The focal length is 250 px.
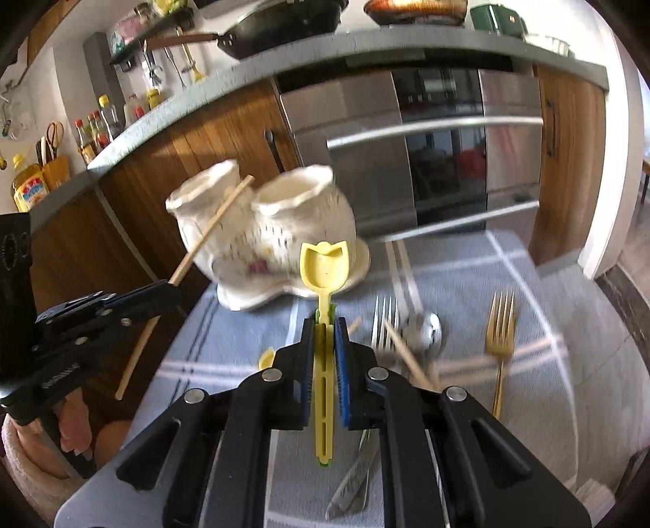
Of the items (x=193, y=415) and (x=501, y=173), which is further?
(x=501, y=173)

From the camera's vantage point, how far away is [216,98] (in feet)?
1.059

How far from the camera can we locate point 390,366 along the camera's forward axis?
189 millimetres

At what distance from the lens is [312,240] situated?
0.208 metres

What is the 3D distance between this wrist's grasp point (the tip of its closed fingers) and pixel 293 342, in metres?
0.119

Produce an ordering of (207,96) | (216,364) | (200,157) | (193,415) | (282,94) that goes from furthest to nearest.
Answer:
(200,157) > (282,94) > (207,96) > (216,364) > (193,415)

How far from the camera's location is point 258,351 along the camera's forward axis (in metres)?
0.239

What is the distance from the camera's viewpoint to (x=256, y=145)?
0.406m

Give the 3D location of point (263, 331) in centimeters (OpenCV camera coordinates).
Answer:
(-6.3, 7.0, 25.9)

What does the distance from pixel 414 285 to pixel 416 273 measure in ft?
0.055

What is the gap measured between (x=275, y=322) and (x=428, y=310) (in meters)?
0.159

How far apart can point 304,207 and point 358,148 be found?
293 millimetres

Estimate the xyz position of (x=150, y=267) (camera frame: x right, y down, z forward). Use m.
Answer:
(-0.461, 0.003, 0.558)

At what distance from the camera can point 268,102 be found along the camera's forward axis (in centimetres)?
35.7

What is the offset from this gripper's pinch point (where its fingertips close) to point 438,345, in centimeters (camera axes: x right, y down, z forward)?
(9.6, 2.9, 5.5)

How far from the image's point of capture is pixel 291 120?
382 mm

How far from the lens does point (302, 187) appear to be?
0.241 meters

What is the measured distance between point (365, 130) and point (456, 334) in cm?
37.2

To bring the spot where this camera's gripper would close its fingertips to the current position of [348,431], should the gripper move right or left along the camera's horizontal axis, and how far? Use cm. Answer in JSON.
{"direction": "right", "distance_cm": 1.9}

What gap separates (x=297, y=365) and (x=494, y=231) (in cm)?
30.1

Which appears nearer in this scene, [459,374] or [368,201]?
[459,374]

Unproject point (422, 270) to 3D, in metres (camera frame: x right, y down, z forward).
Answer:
(0.110, 0.004, 0.258)

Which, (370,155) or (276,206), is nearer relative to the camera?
(276,206)

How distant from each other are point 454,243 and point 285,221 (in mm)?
203

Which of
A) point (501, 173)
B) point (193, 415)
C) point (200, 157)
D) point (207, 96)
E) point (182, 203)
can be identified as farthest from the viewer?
point (501, 173)

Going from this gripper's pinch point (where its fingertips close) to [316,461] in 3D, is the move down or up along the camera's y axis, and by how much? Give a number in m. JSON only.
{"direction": "down", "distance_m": 0.108}

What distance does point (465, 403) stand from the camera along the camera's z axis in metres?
0.060
